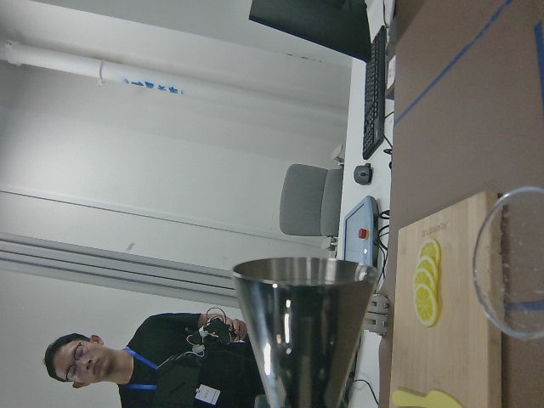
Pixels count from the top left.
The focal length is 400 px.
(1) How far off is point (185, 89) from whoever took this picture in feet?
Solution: About 8.4 ft
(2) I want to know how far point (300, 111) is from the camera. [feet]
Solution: About 8.8 ft
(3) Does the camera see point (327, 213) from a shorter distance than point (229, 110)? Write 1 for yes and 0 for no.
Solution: 1
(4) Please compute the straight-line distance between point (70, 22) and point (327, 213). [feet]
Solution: About 6.2 ft
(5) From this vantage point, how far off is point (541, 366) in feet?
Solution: About 1.2 ft
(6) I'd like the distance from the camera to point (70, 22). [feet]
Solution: About 7.7 ft
